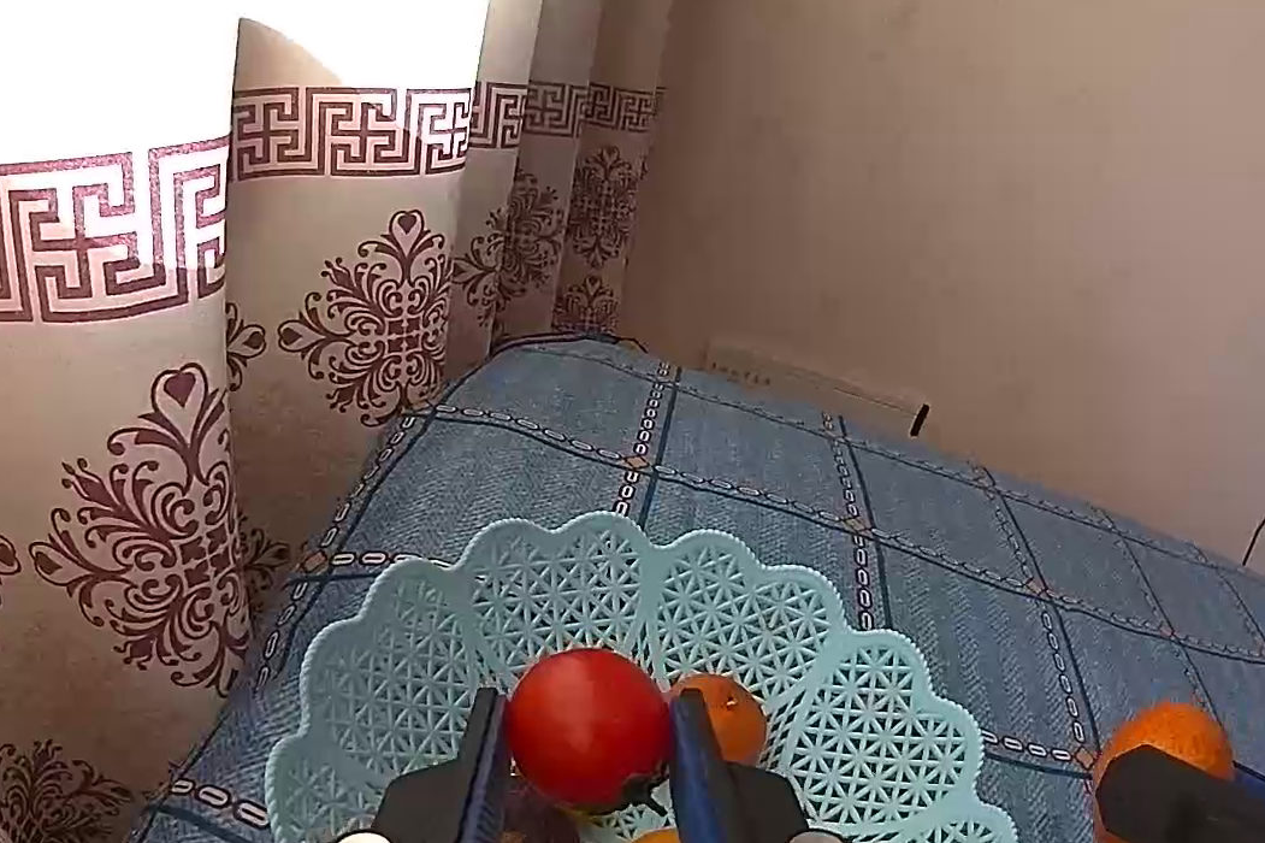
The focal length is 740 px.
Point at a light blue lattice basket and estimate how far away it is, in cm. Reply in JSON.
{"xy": [882, 762], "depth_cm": 24.0}
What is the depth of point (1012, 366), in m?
1.164
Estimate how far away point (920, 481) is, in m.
0.478
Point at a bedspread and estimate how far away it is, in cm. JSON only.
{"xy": [1057, 615], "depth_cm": 37.8}
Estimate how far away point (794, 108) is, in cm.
102.4
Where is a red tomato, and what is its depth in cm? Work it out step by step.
Position in the image: (589, 725)
Endpoints: (526, 777), (646, 674)
Span in the image = sqrt((646 - 526)^2 + (777 - 674)^2) = 158 px
True span ≈ 2.6 cm
Depth = focal length * true span / span in the image = 740 * 2.6 / 158 = 12.2 cm
